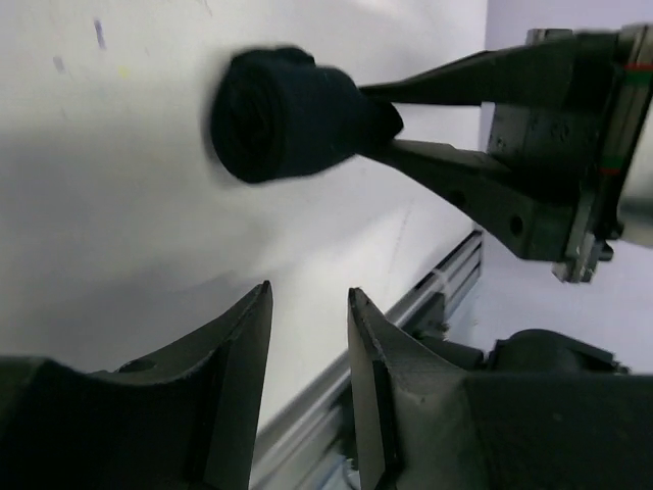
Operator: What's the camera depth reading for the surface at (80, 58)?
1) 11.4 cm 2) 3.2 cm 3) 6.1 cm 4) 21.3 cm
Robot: 1)
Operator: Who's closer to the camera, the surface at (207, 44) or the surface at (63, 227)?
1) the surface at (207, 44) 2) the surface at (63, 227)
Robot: 2)
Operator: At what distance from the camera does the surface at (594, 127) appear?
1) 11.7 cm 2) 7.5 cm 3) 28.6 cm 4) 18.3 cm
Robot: 1)
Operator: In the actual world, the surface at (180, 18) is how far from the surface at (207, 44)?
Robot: 1.3 cm
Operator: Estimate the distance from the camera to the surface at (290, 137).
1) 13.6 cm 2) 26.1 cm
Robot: 1)
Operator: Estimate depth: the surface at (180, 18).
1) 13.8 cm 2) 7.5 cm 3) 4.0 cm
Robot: 1)
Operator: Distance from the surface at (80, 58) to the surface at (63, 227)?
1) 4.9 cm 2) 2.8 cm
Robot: 1)
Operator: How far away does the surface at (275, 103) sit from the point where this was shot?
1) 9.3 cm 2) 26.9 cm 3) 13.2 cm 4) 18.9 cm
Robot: 3)
